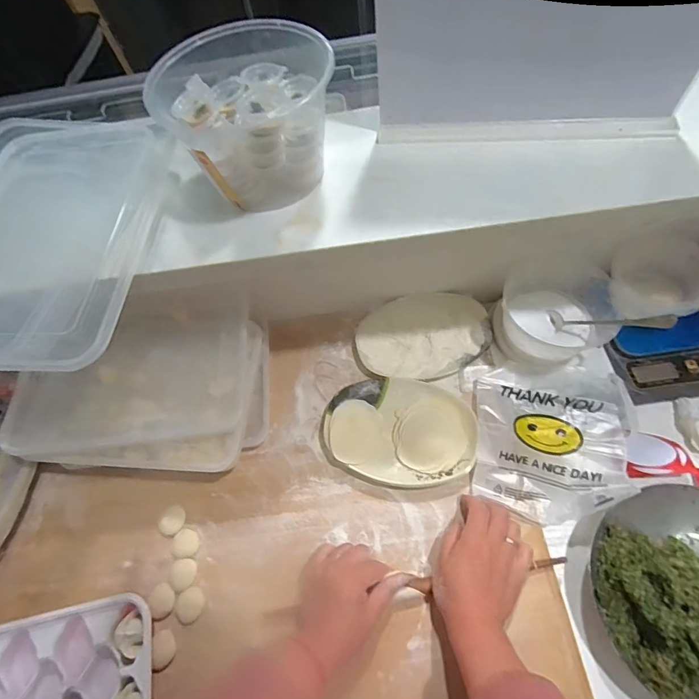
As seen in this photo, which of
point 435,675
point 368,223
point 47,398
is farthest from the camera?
point 47,398

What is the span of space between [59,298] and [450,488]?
1.535 feet

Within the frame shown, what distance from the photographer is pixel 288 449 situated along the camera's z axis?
57.5 cm

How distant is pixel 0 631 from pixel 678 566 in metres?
0.749

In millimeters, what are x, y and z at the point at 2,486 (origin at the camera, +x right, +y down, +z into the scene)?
(-443, 174, 525)

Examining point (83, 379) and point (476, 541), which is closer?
point (476, 541)

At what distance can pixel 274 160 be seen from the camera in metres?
0.377

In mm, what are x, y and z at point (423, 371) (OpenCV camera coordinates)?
(106, 31, 584)

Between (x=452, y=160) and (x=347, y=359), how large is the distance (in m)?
0.312

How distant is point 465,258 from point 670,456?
375 mm

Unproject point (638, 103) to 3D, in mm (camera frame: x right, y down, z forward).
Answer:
(290, -247, 406)

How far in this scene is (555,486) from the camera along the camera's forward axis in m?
0.517

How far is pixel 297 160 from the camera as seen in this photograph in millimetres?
390

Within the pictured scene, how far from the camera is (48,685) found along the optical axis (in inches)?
18.25

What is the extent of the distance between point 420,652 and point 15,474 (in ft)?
1.794

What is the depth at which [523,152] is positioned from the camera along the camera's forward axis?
41.8 centimetres

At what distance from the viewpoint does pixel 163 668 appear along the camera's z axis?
46.0 centimetres

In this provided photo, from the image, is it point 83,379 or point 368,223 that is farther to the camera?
point 83,379

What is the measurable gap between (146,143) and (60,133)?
10.0 cm

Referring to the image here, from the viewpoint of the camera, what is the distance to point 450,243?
0.631 m

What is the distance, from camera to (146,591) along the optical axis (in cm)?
50.5

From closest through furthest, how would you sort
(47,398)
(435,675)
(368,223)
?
(368,223) < (435,675) < (47,398)

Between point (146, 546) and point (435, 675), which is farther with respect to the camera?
point (146, 546)
